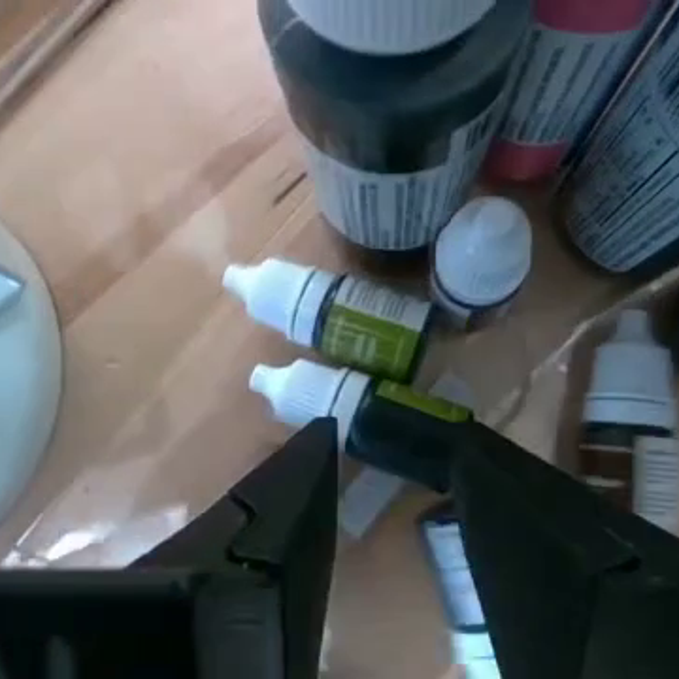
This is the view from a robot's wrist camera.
<question>Distance from the end of the fingers to the green-labelled dropper bottle at pixel (374, 423), please. I need it in centimetres.</question>
<answer>2.1cm</answer>
